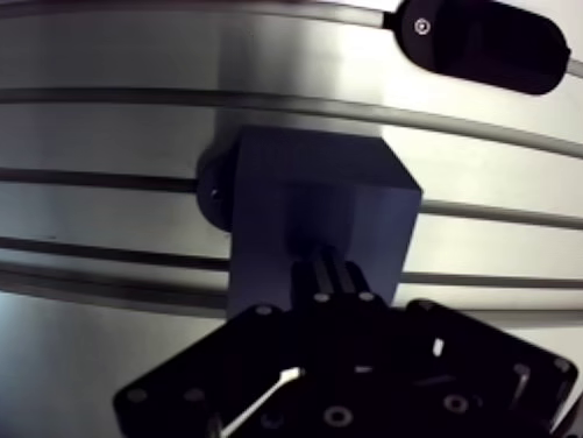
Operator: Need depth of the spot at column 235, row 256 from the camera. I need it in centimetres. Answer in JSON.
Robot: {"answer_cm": 18.1}
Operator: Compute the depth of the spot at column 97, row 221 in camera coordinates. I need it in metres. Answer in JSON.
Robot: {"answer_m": 0.249}
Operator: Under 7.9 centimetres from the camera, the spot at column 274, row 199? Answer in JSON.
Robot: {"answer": false}
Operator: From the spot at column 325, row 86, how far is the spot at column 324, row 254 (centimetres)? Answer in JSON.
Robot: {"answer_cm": 9.4}
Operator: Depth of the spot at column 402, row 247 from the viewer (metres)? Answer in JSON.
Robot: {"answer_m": 0.185}
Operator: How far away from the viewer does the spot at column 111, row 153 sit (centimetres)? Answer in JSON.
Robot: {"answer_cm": 23.0}
